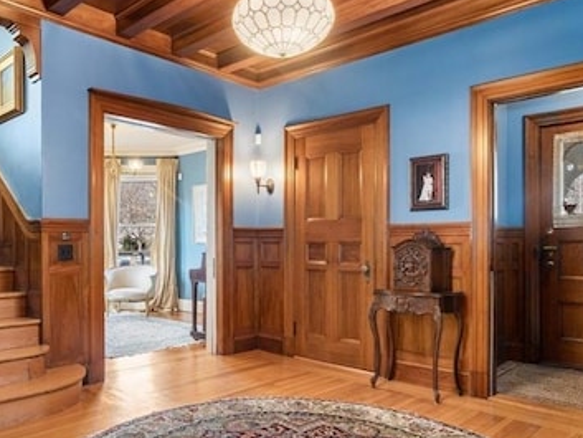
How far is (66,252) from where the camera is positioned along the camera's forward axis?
3.59 meters

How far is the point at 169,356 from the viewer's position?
4.68 metres

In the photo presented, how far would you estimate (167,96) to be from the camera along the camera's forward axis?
446 cm

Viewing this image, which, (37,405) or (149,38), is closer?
(37,405)

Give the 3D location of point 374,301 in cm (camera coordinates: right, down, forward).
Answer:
(65, 69, 403)

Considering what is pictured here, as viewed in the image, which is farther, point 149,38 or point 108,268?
point 108,268

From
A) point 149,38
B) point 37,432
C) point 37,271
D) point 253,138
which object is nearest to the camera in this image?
point 37,432

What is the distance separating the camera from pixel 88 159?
3.79 meters

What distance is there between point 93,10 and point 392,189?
9.42 ft

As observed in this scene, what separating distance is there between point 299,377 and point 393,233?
1.47 meters

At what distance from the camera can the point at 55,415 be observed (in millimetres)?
2981

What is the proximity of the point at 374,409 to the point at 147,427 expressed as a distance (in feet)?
5.04

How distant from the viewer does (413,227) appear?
4.14 meters

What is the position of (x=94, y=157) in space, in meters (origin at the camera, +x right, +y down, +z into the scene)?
(-1.61, -0.49, 3.82)

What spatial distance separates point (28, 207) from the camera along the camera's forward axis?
143 inches

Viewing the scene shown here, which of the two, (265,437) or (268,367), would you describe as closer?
(265,437)

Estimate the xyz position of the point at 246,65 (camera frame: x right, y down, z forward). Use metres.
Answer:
(-0.47, -1.50, 4.88)

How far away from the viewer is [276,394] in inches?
142

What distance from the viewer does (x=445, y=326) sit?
393 centimetres

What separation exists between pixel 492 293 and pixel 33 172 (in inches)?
143

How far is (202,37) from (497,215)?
3.18 m

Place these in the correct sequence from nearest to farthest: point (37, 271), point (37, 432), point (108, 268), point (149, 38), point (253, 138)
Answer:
point (37, 432), point (37, 271), point (149, 38), point (253, 138), point (108, 268)

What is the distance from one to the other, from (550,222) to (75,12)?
466cm
